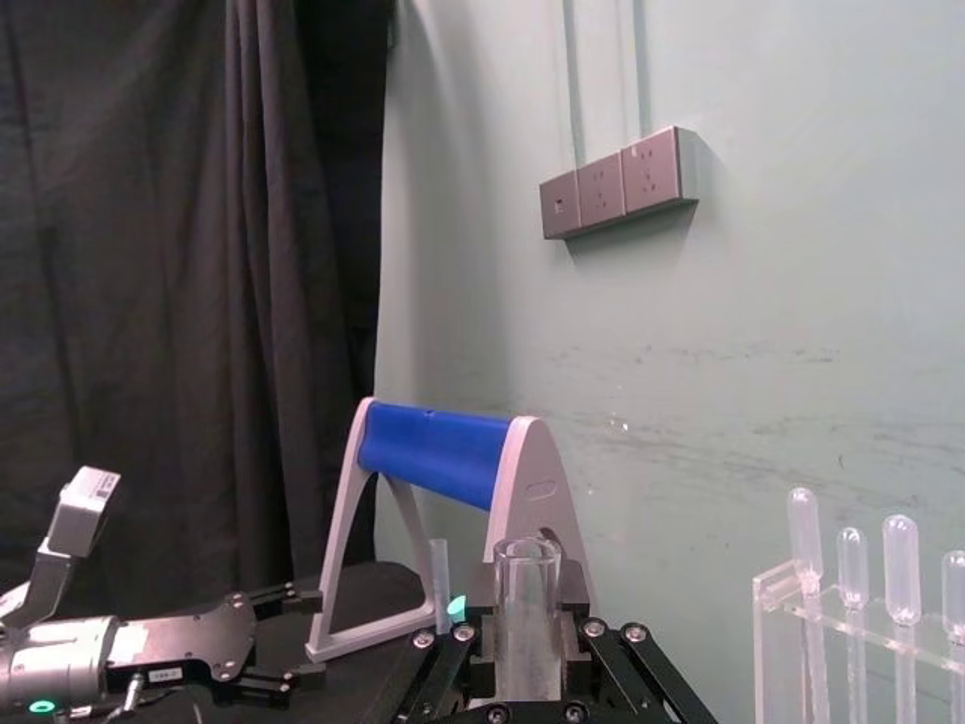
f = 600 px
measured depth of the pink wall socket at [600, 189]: 80.4 cm
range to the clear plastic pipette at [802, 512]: 31.8 cm
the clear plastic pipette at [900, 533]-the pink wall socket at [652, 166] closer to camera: The clear plastic pipette
